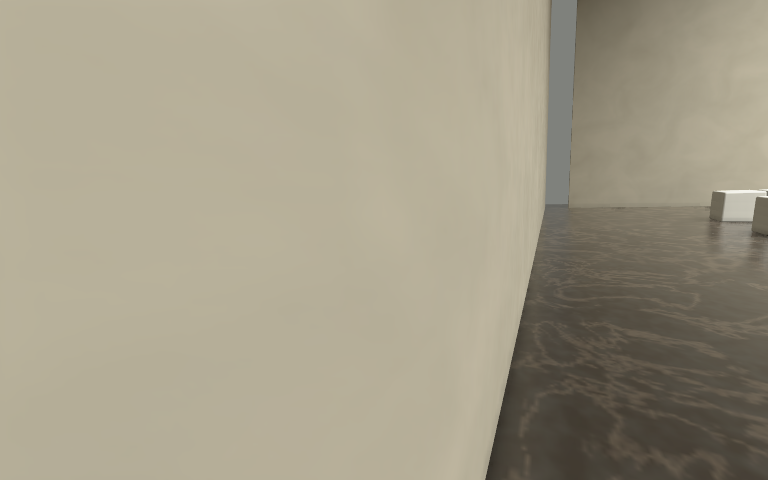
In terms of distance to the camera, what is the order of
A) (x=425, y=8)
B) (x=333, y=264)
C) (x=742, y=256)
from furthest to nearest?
(x=742, y=256)
(x=425, y=8)
(x=333, y=264)

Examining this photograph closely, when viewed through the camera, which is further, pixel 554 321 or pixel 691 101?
pixel 691 101

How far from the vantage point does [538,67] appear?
4.842 feet

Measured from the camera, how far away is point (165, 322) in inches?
2.78

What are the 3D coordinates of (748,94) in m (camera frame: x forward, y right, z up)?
(3.057, 3.418, 1.364)

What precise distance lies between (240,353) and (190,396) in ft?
0.049

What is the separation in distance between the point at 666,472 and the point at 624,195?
397.0 cm

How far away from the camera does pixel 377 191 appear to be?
0.154 metres

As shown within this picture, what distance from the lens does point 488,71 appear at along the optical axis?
396mm

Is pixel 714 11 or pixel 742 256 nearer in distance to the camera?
pixel 742 256

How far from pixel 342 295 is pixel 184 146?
0.254 feet

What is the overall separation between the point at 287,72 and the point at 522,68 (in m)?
0.858

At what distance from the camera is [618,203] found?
12.016 feet

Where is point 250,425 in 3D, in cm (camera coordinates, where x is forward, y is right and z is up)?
(9.2, -3.8, -5.2)

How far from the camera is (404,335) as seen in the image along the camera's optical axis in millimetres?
189

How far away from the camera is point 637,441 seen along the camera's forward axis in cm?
52.7

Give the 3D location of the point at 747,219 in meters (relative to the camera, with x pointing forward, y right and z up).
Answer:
(2.343, 2.612, 0.147)

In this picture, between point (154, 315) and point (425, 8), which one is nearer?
point (154, 315)

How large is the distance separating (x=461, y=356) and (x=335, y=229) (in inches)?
9.61

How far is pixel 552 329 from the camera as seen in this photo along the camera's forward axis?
91.8 centimetres

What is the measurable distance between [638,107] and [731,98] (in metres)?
0.715

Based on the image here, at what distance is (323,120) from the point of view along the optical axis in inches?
4.59

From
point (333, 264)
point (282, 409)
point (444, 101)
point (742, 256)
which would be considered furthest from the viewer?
point (742, 256)
